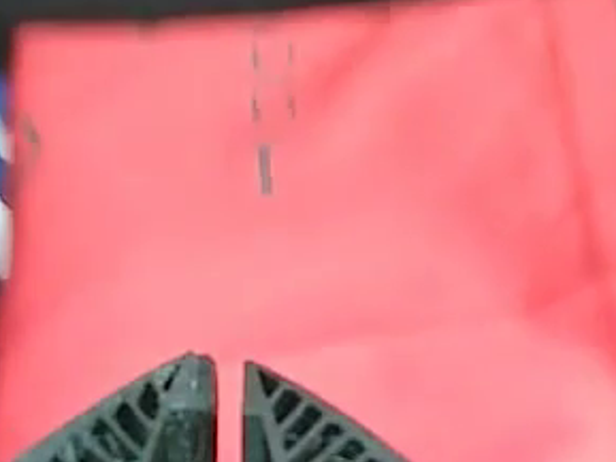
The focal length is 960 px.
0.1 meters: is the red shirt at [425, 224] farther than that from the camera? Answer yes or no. yes
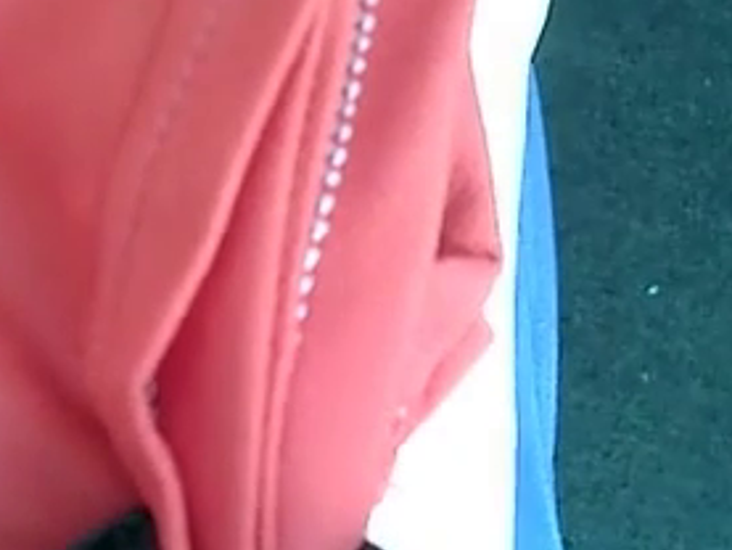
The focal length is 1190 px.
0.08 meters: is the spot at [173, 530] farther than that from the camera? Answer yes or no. yes
